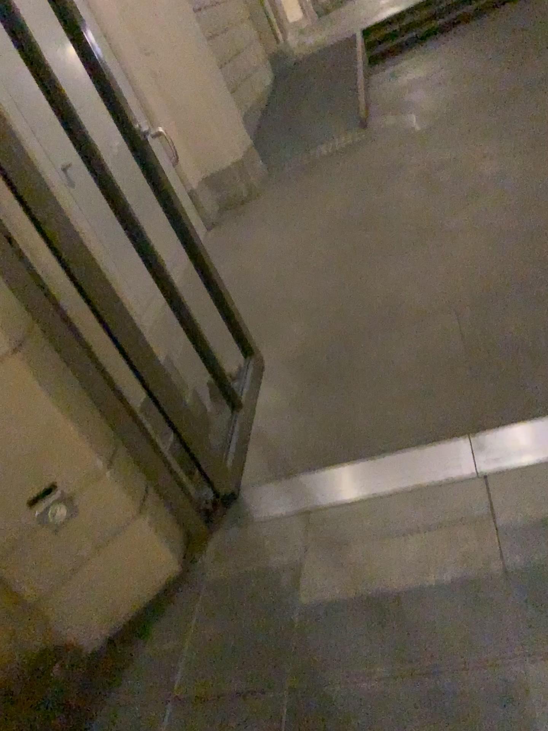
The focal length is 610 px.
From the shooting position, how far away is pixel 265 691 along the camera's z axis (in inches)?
53.5

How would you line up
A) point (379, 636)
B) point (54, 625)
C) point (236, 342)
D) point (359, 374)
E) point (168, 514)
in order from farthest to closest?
point (236, 342)
point (359, 374)
point (168, 514)
point (54, 625)
point (379, 636)

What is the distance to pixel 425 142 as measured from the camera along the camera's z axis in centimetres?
439

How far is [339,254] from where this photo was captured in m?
3.33

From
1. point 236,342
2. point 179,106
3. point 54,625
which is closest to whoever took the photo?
point 54,625

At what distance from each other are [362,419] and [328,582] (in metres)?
0.63

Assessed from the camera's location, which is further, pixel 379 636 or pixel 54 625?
pixel 54 625

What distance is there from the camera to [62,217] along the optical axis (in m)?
1.55

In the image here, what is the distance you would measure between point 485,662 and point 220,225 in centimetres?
399

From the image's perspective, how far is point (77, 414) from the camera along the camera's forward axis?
1.57m

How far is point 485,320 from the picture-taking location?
86.5 inches

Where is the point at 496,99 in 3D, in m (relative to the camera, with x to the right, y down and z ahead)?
(1.70, -1.95, 4.58)

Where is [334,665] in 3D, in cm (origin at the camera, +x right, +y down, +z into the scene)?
(14, 68, 134)

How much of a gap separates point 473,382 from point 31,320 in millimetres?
1325

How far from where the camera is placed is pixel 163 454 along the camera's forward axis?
1.96 metres

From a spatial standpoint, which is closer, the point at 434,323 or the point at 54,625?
the point at 54,625

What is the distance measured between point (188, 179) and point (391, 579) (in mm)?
4080

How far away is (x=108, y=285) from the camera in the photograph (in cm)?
169

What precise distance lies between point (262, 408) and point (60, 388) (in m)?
0.95

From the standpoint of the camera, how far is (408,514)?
1.61m

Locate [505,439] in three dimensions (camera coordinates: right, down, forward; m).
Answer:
(0.64, 0.23, 1.66)

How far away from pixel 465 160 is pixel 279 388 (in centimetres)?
220

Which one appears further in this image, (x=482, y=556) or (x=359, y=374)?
(x=359, y=374)
